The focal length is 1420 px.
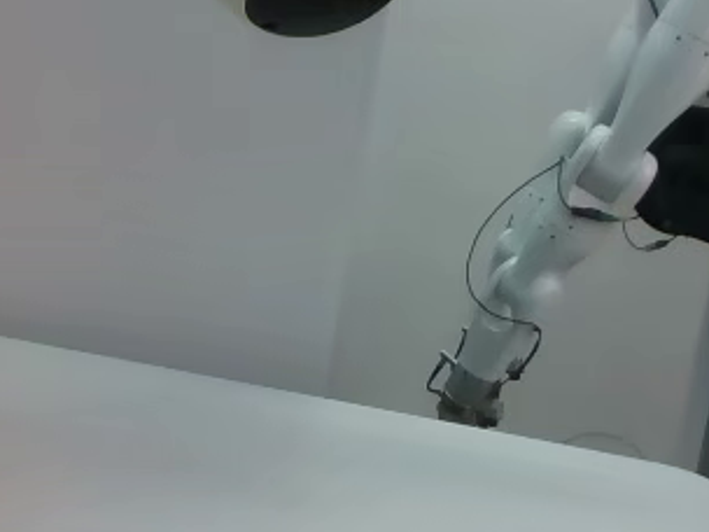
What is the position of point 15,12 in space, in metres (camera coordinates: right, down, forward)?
(-0.186, -0.140, 0.770)

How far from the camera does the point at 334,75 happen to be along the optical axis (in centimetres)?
77.2

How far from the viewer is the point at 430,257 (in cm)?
257.4

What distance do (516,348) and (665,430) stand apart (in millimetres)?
470

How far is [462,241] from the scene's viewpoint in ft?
8.43

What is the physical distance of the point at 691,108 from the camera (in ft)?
6.42

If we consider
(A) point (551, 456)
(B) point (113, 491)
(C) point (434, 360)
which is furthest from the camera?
(C) point (434, 360)

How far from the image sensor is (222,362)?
0.80 m

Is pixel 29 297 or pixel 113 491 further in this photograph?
pixel 29 297

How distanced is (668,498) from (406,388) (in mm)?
1939

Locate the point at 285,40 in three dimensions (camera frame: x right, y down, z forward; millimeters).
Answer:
(-37, -122, 768)

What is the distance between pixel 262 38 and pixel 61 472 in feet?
0.97

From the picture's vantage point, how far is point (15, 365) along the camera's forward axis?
2.321 feet

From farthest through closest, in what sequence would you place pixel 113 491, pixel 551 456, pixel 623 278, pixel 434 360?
1. pixel 434 360
2. pixel 623 278
3. pixel 551 456
4. pixel 113 491

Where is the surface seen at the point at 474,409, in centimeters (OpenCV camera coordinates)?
(16.2, 19.4, 194.4)

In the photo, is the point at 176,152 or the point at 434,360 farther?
the point at 434,360

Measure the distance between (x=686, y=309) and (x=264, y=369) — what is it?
1563 millimetres

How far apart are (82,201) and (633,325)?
160.9 cm

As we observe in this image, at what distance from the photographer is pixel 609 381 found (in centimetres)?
229.2

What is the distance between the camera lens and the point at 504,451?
27.63 inches

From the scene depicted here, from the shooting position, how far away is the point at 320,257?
78.6 cm

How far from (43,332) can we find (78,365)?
0.255 ft

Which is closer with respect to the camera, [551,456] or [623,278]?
[551,456]
